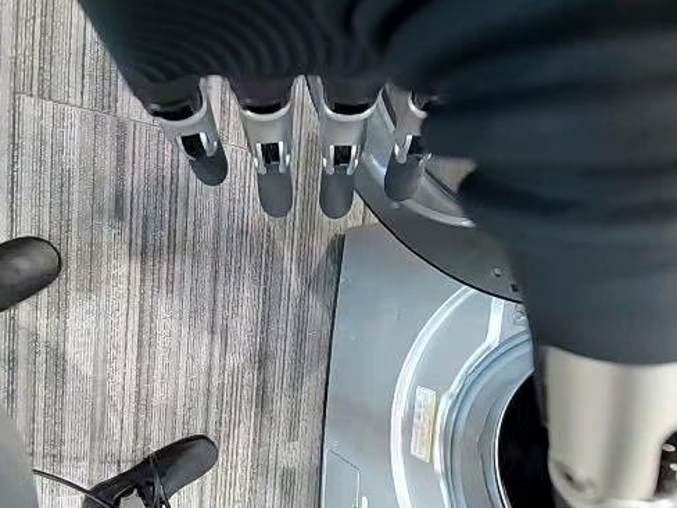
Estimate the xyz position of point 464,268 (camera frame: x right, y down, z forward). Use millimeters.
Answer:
(123, 16, 434)

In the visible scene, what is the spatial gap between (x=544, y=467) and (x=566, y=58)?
0.545 metres

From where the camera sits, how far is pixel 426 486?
1.603 feet

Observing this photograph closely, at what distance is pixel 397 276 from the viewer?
0.572 m

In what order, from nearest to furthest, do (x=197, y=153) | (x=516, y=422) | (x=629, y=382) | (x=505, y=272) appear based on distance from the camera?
1. (x=629, y=382)
2. (x=197, y=153)
3. (x=505, y=272)
4. (x=516, y=422)

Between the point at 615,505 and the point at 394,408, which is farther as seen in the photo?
the point at 394,408

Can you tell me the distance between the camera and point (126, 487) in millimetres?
515

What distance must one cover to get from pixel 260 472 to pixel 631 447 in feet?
2.162

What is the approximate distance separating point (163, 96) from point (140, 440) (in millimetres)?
591

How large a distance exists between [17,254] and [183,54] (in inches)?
21.05

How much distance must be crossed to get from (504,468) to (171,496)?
0.427m

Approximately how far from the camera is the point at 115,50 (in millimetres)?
76

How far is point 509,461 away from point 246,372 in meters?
0.367

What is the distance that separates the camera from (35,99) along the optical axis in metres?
0.520

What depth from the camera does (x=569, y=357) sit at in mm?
66

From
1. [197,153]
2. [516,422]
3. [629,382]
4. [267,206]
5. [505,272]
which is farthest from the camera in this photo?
[516,422]

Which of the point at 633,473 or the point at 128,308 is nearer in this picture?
the point at 633,473

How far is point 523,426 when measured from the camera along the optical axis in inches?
19.14

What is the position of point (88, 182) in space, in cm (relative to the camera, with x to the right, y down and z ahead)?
(-31.0, -8.7, 53.8)

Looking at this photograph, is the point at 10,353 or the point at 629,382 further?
the point at 10,353

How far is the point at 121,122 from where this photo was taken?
21.98 inches

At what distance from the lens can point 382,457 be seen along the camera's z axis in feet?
1.785

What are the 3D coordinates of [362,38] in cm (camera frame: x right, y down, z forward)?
(0.3, -3.0, 6.6)
